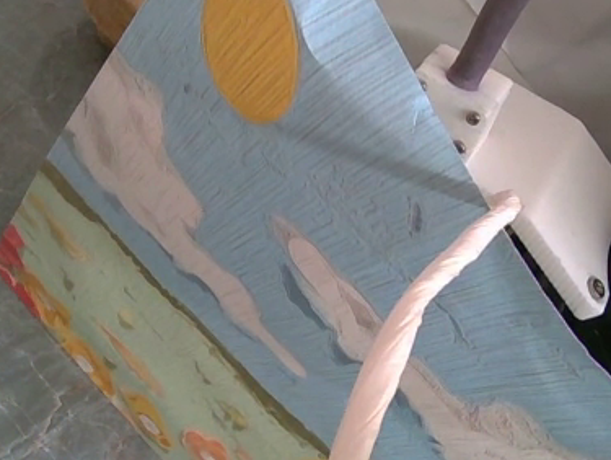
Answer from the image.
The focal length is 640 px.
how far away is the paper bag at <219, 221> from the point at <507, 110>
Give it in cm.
8.0 centimetres

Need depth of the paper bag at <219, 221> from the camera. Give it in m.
0.164 metres

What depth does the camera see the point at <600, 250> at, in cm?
17.0 centimetres

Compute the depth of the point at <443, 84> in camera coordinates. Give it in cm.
15.0 centimetres

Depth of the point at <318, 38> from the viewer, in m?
0.114 metres

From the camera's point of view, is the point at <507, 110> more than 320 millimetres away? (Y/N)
N

